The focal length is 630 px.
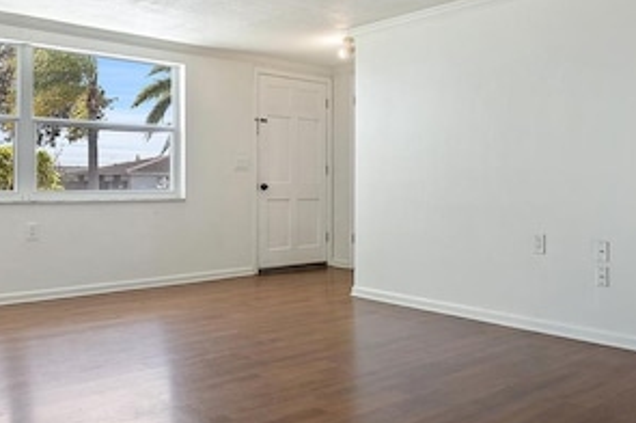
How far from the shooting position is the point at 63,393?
3.12m

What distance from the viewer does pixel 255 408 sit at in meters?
2.86

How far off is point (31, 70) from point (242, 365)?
3426 mm

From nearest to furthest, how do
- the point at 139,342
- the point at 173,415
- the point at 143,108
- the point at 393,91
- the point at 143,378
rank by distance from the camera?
the point at 173,415 → the point at 143,378 → the point at 139,342 → the point at 393,91 → the point at 143,108

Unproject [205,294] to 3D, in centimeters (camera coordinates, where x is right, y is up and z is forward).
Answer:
(-100, -73, 579)

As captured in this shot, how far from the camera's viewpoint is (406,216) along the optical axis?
5.19 meters

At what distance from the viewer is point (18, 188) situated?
5.41 m

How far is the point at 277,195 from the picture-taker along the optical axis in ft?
23.6

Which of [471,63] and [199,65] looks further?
[199,65]

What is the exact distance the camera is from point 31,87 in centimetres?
541

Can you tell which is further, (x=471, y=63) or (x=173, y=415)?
(x=471, y=63)

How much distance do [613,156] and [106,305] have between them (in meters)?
3.98

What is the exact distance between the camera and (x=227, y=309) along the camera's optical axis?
16.7 ft

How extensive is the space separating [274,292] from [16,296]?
2162 millimetres

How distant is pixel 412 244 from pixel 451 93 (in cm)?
125

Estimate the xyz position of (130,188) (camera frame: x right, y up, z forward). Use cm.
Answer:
(-178, 23, 612)

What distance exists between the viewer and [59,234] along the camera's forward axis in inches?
220

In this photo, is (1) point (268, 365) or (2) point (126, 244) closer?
(1) point (268, 365)

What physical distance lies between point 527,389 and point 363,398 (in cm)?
81

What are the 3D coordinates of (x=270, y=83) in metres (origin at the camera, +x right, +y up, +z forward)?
(-0.52, 1.45, 7.05)

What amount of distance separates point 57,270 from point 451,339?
3.48m

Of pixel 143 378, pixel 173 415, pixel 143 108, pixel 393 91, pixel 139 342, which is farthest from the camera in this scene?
pixel 143 108

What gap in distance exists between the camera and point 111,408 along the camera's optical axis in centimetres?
290
